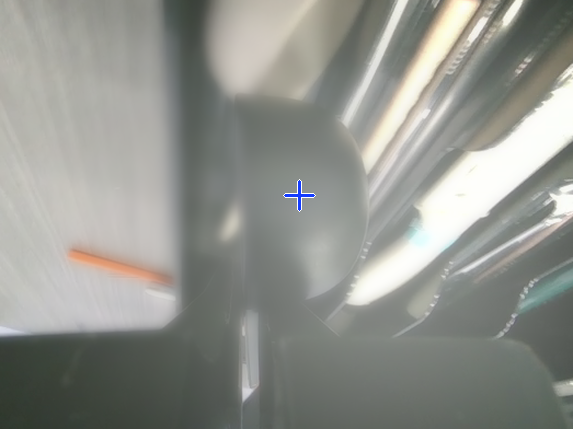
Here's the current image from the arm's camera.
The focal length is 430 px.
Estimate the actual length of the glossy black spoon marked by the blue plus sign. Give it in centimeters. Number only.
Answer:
4.6
